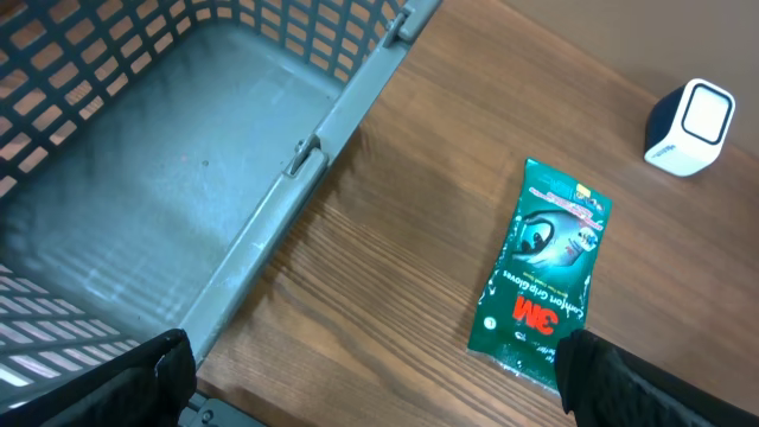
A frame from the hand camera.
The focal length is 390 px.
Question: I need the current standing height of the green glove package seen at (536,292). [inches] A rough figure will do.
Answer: Its top is 1 in up.

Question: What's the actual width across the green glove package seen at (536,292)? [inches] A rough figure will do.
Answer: I'd estimate 5 in.

